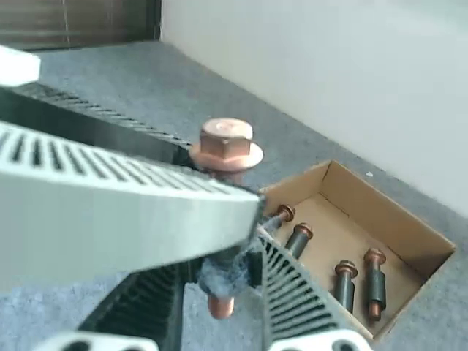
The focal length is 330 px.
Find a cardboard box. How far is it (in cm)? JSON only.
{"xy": [352, 217], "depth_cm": 38.6}
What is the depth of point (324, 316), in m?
0.08
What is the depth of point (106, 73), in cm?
57.4
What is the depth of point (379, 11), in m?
0.42
